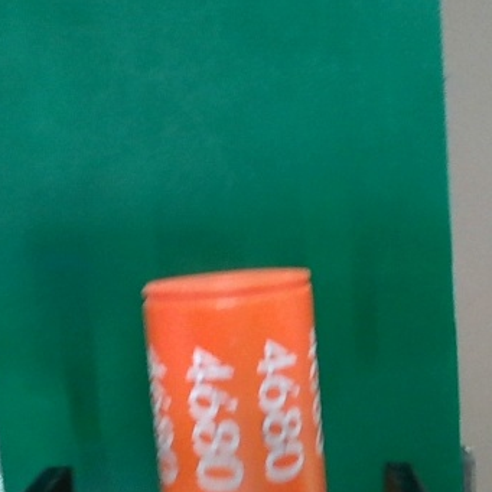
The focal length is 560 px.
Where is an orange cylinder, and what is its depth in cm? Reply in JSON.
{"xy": [231, 345], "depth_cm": 13.2}
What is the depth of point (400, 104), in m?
0.18
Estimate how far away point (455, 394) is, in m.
0.19
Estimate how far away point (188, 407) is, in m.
0.14
